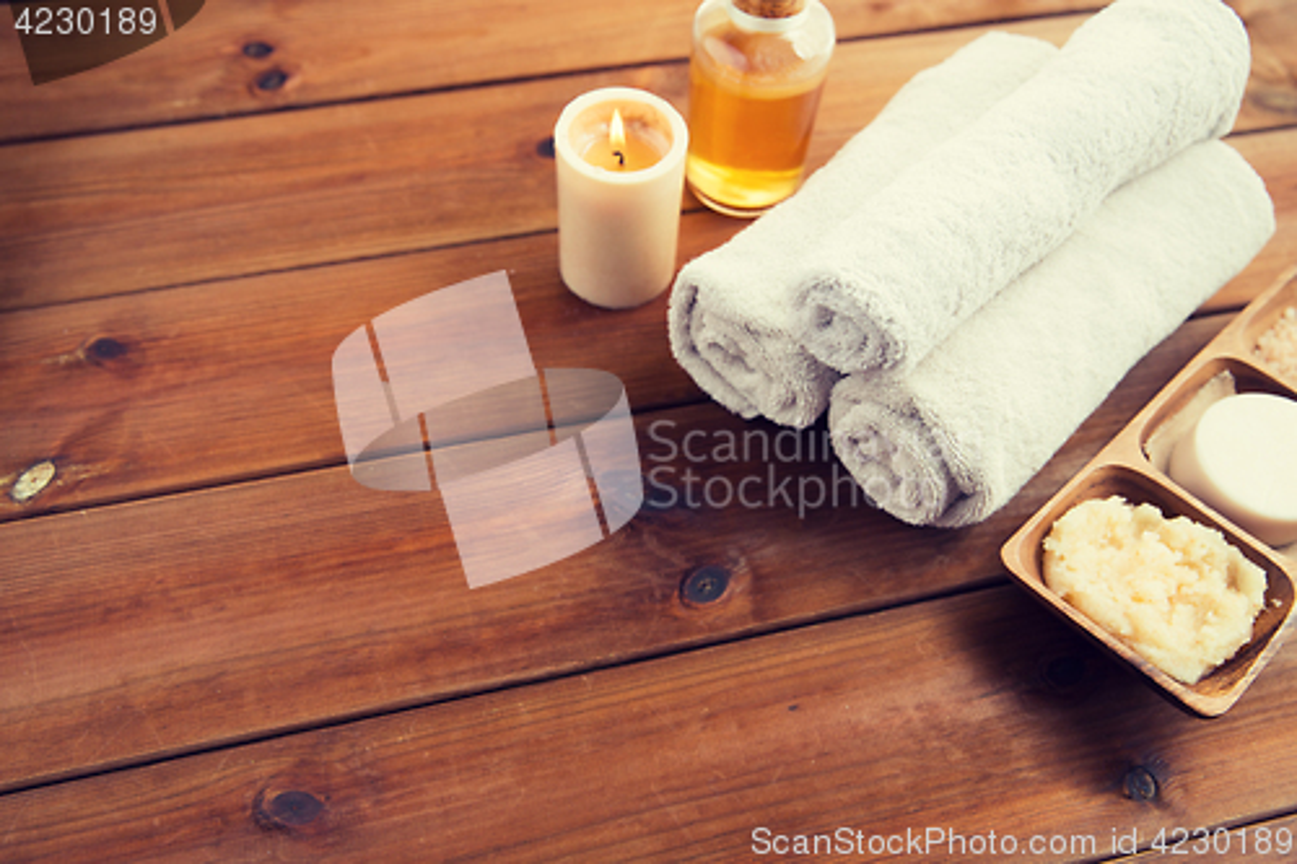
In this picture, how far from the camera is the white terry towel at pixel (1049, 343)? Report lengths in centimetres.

~59.3 cm

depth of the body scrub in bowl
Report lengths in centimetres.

~55.5 cm

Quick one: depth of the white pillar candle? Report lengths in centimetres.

~62.1 cm

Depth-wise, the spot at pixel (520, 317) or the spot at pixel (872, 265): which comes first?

the spot at pixel (872, 265)

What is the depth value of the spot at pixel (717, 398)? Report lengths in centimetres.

~64.8 cm

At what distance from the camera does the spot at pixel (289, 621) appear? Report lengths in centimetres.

~59.7 cm

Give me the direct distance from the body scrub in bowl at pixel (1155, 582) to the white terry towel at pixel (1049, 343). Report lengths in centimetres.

~12.0 cm

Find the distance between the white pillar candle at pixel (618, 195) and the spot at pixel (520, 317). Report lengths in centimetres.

~10.7 cm

